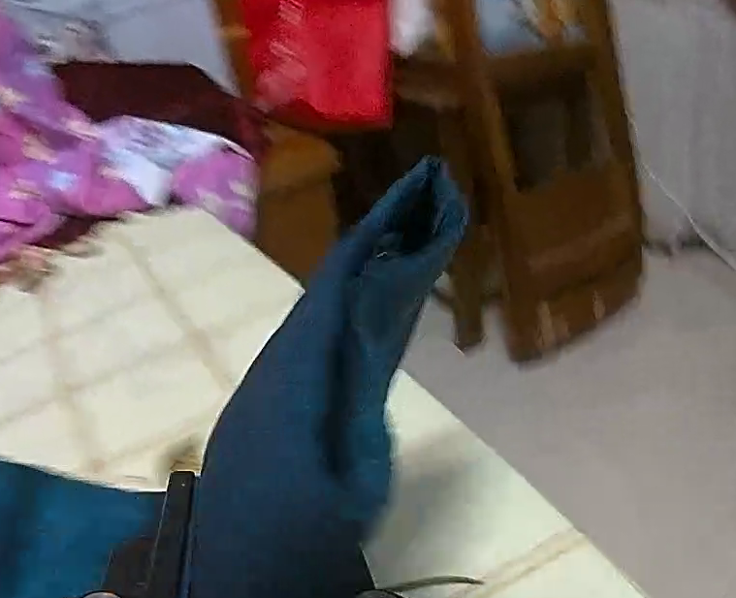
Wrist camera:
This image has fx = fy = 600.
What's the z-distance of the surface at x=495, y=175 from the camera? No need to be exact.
Approx. 93 centimetres.
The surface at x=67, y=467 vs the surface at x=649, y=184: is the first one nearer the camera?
Yes.
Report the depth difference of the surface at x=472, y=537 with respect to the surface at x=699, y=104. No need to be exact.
Approx. -80 centimetres.
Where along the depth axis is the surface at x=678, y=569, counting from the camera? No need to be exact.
Approx. 72 centimetres.
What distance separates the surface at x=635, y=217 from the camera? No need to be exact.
Approx. 112 centimetres.
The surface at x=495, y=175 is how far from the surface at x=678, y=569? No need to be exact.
Approx. 65 centimetres.
